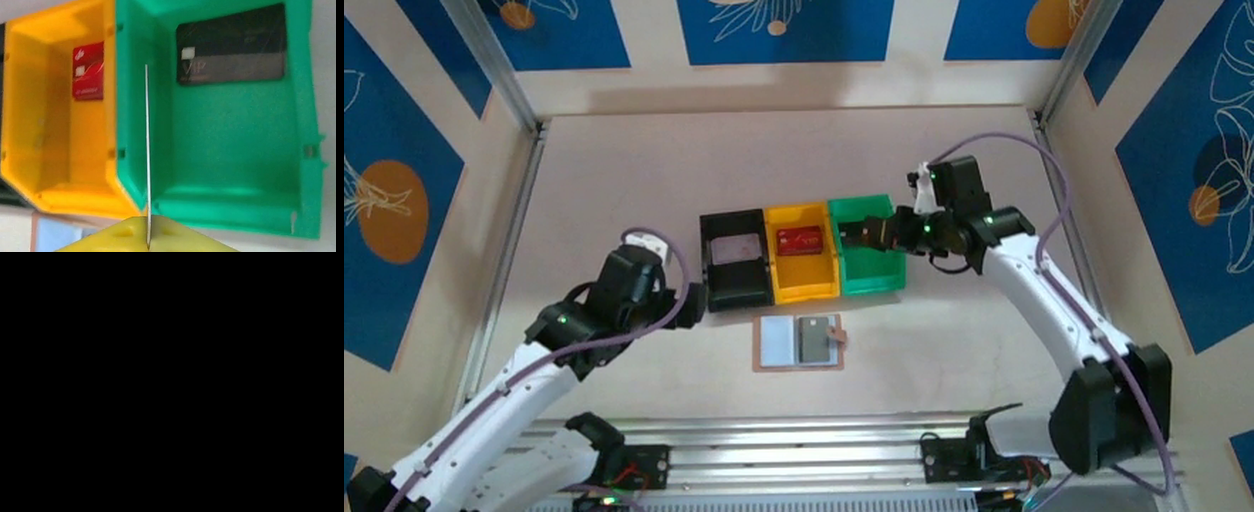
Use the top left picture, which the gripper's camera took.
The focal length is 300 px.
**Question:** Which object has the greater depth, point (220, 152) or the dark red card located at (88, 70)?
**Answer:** The dark red card located at (88, 70) is deeper.

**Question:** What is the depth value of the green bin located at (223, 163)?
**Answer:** It's 25.1 cm away.

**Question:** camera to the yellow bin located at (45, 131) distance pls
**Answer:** Approximately 28.1 cm.

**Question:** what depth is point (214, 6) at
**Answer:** Close to 22.9 cm.

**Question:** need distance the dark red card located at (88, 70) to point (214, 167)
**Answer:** My estimate is 15.3 cm.

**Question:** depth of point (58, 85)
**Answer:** It's roughly 29.6 cm from the lens.

